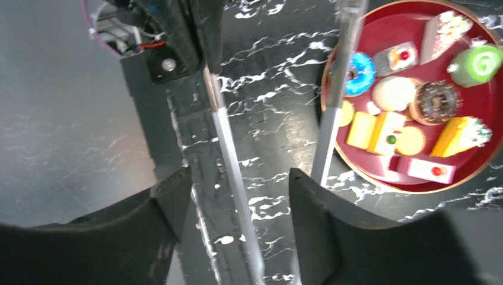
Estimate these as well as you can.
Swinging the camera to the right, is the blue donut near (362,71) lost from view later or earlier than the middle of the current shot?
later
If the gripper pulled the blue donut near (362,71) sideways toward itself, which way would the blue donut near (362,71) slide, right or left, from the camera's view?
left
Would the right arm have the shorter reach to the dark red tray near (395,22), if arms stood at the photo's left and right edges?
yes
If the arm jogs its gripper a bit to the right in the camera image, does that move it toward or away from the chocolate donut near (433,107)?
toward
